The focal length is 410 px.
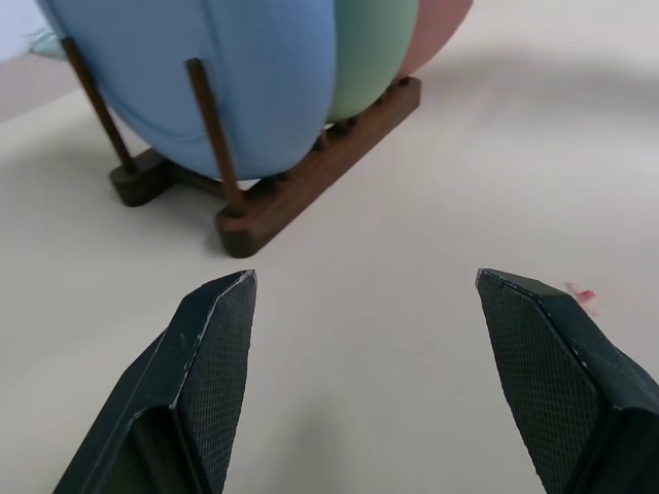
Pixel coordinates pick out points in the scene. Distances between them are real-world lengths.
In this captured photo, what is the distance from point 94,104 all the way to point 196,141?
71 millimetres

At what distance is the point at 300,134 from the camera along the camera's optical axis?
0.18m

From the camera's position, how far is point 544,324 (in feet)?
0.23

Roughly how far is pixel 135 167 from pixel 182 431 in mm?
227

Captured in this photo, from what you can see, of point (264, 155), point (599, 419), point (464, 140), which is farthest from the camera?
point (464, 140)

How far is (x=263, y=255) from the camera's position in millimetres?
210

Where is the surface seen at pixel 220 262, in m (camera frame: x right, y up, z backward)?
(-0.055, -0.007, -0.208)

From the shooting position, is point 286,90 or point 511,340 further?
point 286,90

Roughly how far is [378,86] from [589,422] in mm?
212

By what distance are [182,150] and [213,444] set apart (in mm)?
177

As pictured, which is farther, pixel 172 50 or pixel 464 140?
pixel 464 140

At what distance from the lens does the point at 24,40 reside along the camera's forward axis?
0.52 m

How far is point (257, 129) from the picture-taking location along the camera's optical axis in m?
0.17

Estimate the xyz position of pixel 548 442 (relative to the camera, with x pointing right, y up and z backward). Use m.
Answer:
(0.039, -0.034, -0.071)

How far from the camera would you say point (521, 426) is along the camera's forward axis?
8.1 cm

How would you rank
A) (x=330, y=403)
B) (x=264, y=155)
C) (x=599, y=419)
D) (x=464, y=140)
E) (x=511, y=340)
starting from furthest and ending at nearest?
1. (x=464, y=140)
2. (x=264, y=155)
3. (x=330, y=403)
4. (x=511, y=340)
5. (x=599, y=419)

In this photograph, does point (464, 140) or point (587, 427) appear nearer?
point (587, 427)

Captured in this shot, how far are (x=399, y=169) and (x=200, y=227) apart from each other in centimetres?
12.7

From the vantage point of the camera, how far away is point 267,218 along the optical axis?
0.690 feet

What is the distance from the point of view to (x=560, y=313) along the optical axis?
7.1cm

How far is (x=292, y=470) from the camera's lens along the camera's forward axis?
0.13 metres

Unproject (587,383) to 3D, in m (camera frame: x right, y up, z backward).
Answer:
(0.039, -0.020, -0.061)
